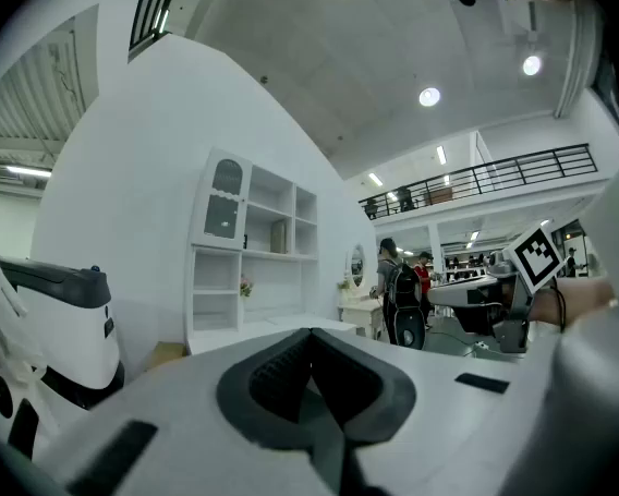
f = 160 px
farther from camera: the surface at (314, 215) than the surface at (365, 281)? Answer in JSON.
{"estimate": false}

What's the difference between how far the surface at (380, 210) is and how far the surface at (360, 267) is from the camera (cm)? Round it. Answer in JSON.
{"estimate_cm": 272}

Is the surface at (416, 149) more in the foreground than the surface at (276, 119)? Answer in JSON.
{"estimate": false}

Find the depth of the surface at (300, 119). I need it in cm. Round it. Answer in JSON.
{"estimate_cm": 453}

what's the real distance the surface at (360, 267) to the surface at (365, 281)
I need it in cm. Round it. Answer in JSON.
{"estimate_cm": 26}

